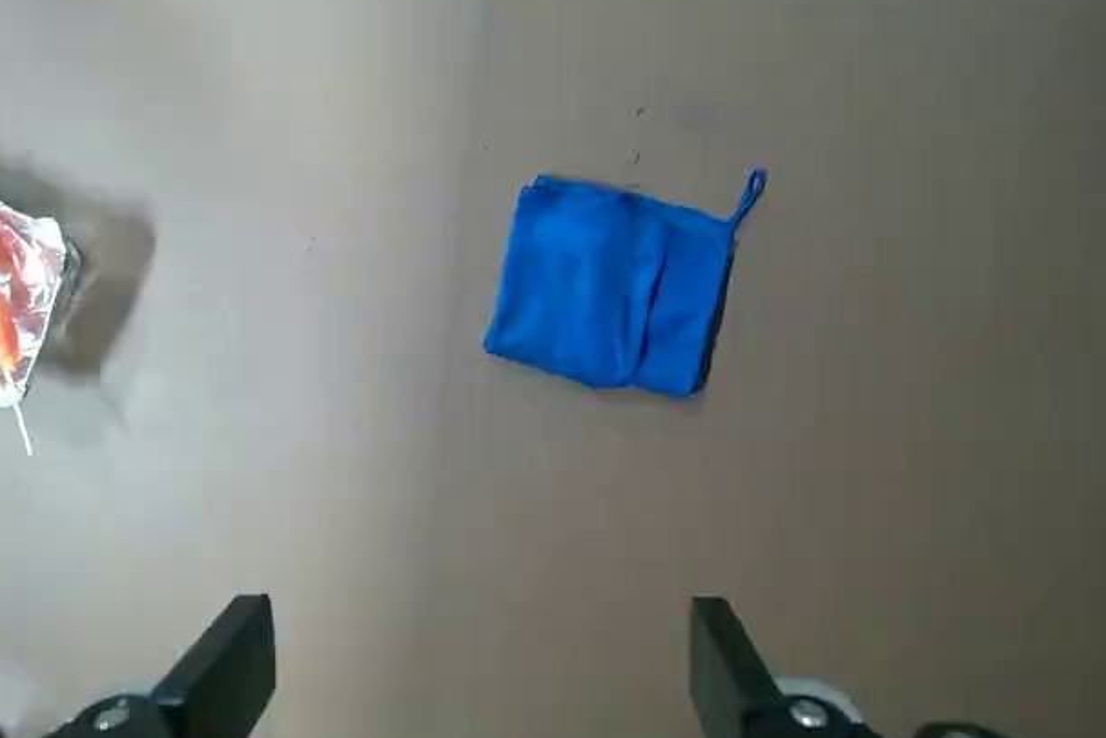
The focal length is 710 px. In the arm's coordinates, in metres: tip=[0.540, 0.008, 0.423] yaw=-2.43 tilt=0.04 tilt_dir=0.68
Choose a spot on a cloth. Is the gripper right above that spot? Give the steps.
Cloth: at (614, 272)
Where the gripper would land: (537, 367)
Gap right in the image ≈ 0.060 m
Gap up in the image ≈ 0.074 m
Image right, in the arm's axes = (cos(yaw), sin(yaw)) = (cos(-2.43), sin(-2.43)) = (-0.757, -0.653)
Image up, in the arm's axes = (-sin(yaw), cos(yaw)) = (0.653, -0.757)
Move = gap right * image right + gap up * image up = 0.060 * (-0.757, -0.653) + 0.074 * (0.653, -0.757) = (0.003, -0.095) m
Target = tip + move = (0.540, 0.008) + (0.003, -0.095) = (0.543, -0.087) m
Distance to move = sqrt(0.003^2 + (-0.095)^2) = 0.095 m
Lined up (within 0.02 m)? 0.095 >= 0.02, so no
